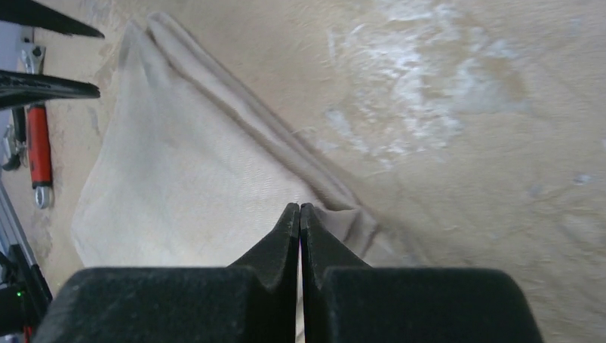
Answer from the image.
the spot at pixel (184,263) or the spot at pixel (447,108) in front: the spot at pixel (447,108)
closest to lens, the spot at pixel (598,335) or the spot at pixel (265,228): the spot at pixel (598,335)
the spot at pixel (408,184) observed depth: 15 cm
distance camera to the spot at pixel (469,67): 14 cm
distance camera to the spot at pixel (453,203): 14 cm
